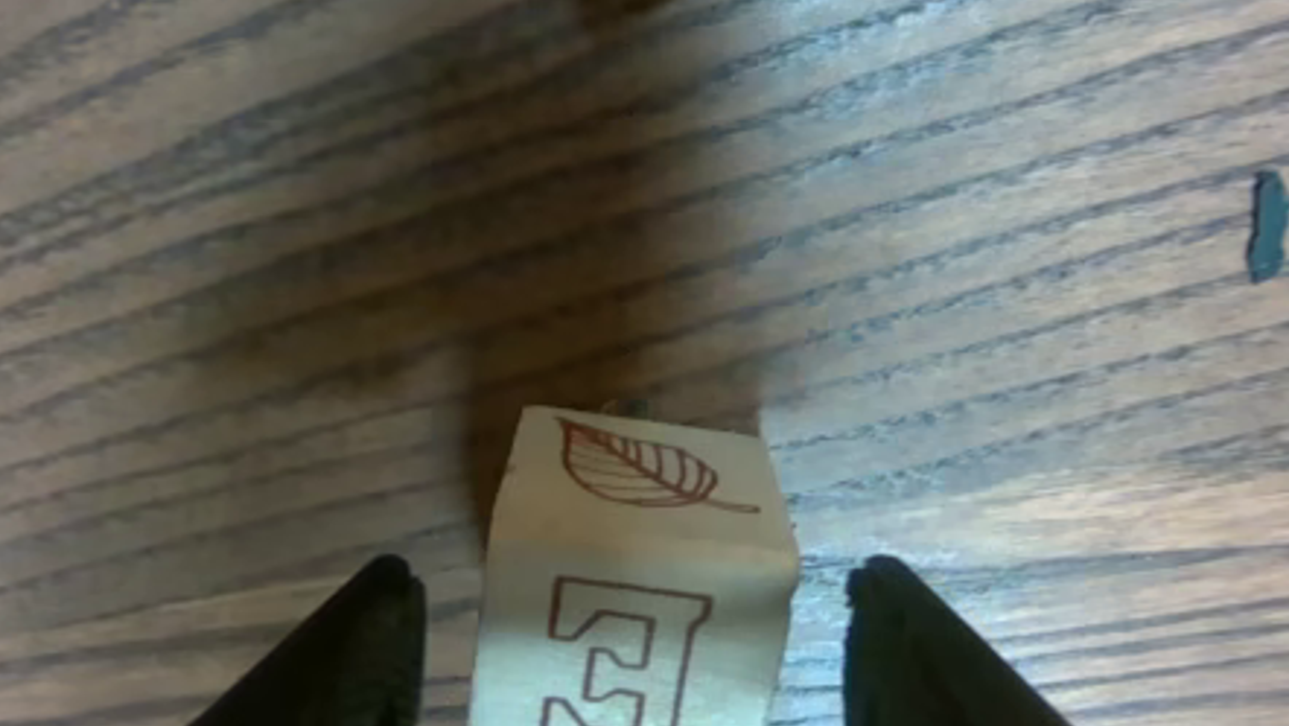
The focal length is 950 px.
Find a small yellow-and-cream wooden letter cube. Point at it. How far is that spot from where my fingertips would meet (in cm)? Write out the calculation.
Where the fingertips would meet: at (612, 608), depth ≈ 9.5 cm
Small yellow-and-cream wooden letter cube: at (640, 578), depth ≈ 9.0 cm
Ahead = object depth - fingertip depth = 9.0 - 9.5 = -0.5 cm
Right of the fingertips ≈ 0.3 cm
Down from the fingertips ≈ -0.5 cm
Straight-line distance = √(ahead² + right² + down²) = √((-0.5)² + 0.3² + (-0.5)²) = 0.8 cm
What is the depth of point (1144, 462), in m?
0.119
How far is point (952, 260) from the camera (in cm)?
11.3
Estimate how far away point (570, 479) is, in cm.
10.0
